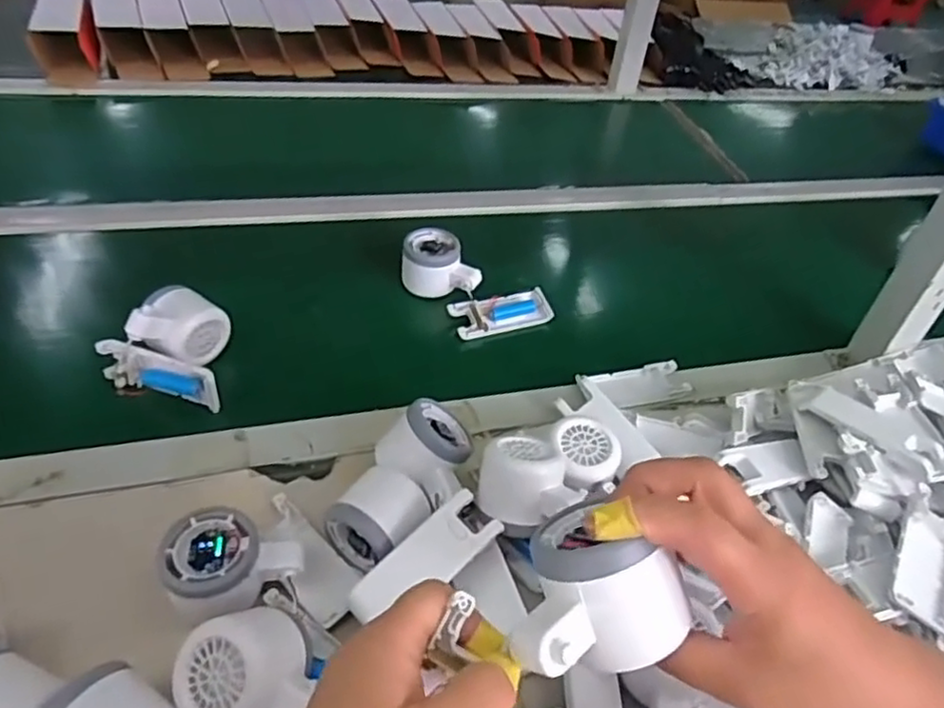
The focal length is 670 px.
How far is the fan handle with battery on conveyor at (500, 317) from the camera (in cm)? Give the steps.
Opposite edges: (456, 330), (553, 312)
Physical size ≈ 10.3 cm
Size in the image = √((553 − 456)² + (330 − 312)²) = 99 px
Distance = focal length × physical size / size in the image = 670 × 10.3 / 99 = 69.7 cm
